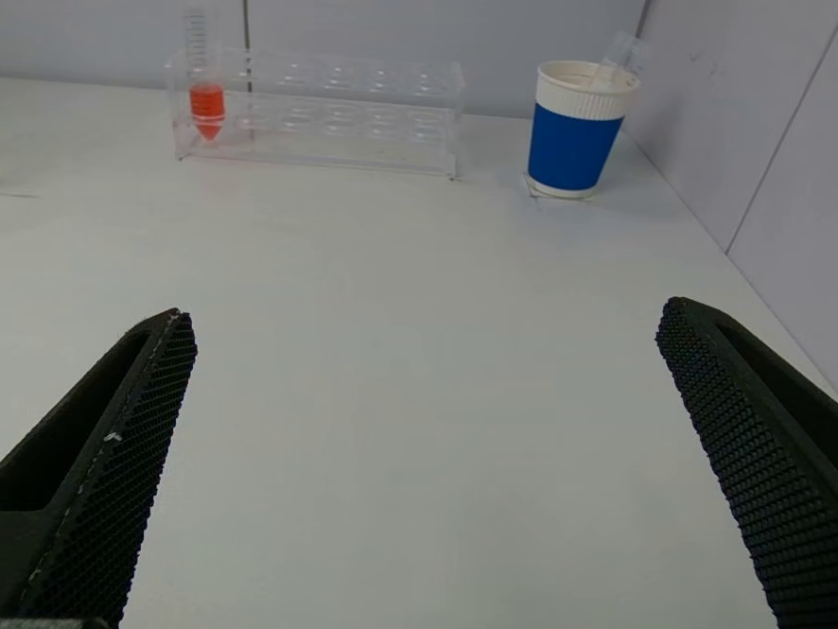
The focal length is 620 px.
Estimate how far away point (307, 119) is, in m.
0.586
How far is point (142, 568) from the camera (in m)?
0.227
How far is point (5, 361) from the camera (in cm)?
31.0
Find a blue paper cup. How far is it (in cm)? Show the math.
Pixel: (578, 112)
Opposite edges: (575, 198), (590, 62)
Size in pixels = √((590 - 575)² + (198 - 62)²) = 137 px
Actual size ≈ 11.0 cm
Distance = focal length · actual size / size in pixels = 620 · 11.0 / 137 = 49.8 cm
